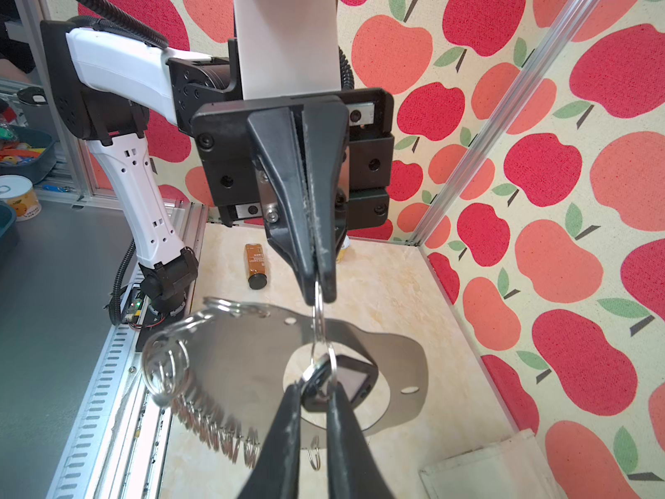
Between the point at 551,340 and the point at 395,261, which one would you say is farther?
the point at 395,261

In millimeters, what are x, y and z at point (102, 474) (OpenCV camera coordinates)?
(-325, 296, 382)

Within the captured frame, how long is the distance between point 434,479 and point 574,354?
37.1cm

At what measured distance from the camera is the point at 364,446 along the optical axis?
0.071m

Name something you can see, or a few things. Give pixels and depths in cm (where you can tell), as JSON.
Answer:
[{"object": "brown bottle", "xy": [256, 264], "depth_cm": 66.5}, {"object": "keys", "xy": [353, 381]}, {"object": "grey plate", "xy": [242, 359]}]

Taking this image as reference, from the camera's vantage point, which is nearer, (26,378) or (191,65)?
(191,65)

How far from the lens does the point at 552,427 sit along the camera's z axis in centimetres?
63.7

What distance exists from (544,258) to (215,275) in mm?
764

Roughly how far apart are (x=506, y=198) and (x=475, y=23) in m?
0.397

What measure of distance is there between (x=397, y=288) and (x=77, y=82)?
0.781 m

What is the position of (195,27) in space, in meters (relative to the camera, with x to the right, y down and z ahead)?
(-0.272, -0.410, 0.515)

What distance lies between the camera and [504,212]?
2.535 feet

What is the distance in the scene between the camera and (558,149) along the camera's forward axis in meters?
0.663

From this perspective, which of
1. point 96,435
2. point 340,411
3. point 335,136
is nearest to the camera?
point 340,411

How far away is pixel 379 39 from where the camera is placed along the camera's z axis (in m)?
0.596

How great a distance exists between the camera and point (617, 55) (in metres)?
0.581

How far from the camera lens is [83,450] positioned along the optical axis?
1.278 feet

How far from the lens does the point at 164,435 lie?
0.435 m
